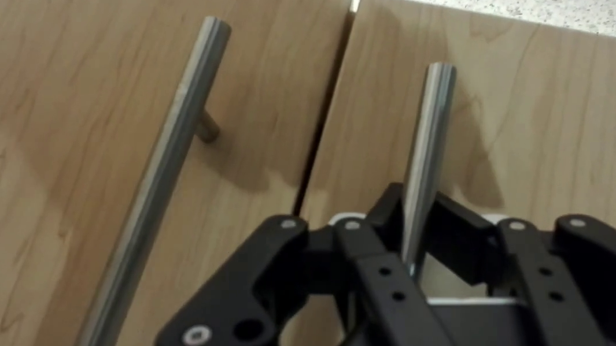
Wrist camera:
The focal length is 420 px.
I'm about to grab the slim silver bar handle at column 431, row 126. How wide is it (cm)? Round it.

1 cm

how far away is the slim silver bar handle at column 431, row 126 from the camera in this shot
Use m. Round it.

0.15 m

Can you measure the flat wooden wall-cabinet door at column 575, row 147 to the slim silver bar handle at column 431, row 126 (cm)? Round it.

8 cm

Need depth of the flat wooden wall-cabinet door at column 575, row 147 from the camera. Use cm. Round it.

18 cm

